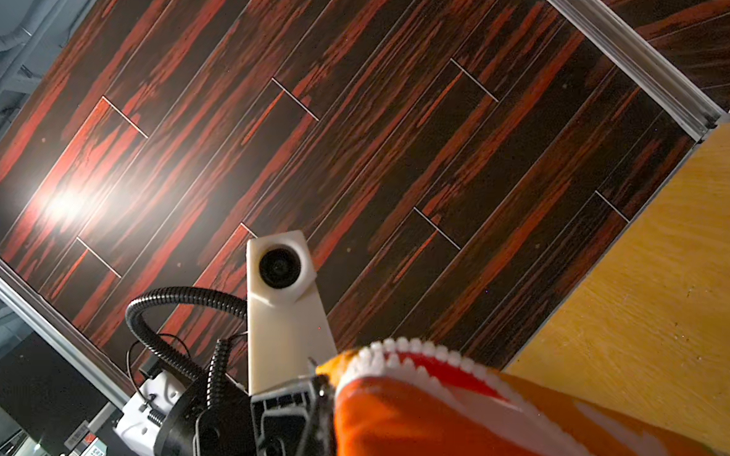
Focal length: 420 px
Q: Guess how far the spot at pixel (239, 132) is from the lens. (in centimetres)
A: It's about 72.9 centimetres away.
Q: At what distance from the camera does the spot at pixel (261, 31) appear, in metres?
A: 0.702 metres from the camera.
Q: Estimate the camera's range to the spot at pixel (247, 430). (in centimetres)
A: Depth: 18.5 centimetres.
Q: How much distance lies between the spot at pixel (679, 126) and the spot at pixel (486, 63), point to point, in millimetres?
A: Somewhere around 347 millimetres.
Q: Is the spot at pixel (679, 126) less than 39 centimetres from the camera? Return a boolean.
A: false
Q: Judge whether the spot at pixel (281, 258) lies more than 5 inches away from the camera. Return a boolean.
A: true
